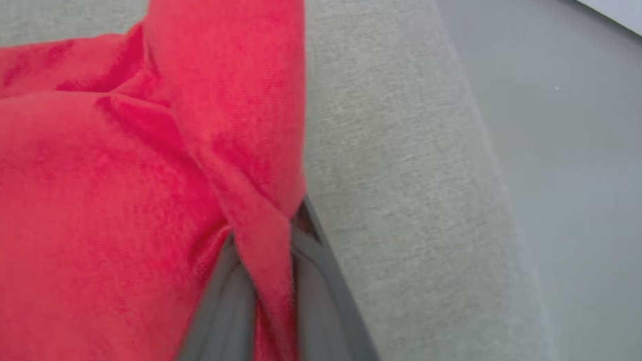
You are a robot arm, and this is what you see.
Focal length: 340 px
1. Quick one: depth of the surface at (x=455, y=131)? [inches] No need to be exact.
Estimated at 8 inches.
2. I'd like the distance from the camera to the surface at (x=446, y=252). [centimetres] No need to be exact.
Depth: 18 centimetres.
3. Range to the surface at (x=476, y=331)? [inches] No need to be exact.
Maybe 7 inches.
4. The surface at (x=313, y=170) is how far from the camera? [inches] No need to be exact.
About 7 inches from the camera.
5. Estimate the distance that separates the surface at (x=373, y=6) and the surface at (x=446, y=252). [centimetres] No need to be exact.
Estimated: 15 centimetres.
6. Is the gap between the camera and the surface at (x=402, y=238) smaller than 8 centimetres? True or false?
false
